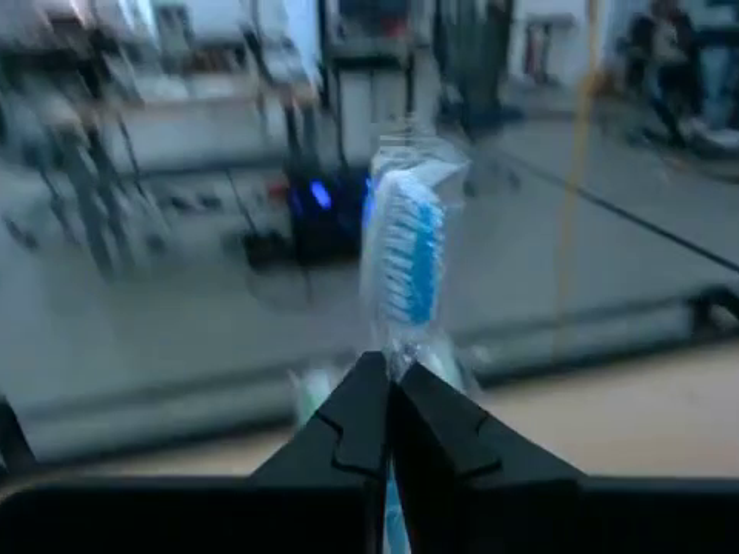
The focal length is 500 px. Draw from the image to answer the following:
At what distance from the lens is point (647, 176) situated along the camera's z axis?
357.1 centimetres

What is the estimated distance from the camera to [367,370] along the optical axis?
0.309 ft

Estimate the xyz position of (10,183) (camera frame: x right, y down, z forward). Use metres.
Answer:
(-2.921, -0.757, 3.830)

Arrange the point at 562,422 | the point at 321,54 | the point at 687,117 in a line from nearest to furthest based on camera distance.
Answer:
the point at 562,422 → the point at 321,54 → the point at 687,117

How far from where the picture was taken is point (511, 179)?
11.865 feet

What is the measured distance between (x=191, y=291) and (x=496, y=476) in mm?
2429

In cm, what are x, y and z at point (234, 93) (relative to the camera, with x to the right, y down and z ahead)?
(-63.4, -86.1, 229.9)

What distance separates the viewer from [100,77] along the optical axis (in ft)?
7.658

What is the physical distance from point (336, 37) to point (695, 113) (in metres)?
2.963

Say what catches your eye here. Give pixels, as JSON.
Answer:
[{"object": "wrapped blue-bristled toothbrush", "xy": [408, 263]}]

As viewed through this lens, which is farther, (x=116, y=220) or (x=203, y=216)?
(x=203, y=216)

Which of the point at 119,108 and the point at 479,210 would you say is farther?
the point at 479,210

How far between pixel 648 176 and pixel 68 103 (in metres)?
3.591

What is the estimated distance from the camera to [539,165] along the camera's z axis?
3.871m

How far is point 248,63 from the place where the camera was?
2709mm

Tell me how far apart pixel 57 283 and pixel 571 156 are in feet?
12.048

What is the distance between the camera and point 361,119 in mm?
3261

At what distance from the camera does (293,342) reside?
196.5 cm
